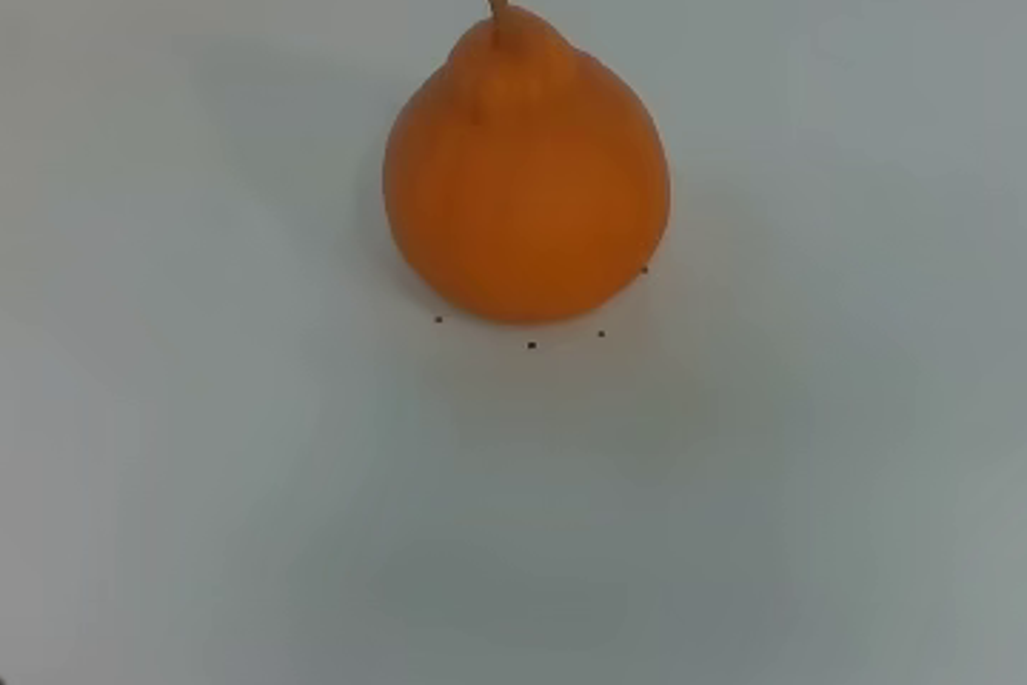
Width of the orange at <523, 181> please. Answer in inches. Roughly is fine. Looks like 3 inches.
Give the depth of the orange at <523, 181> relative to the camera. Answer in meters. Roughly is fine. 0.42 meters, roughly.
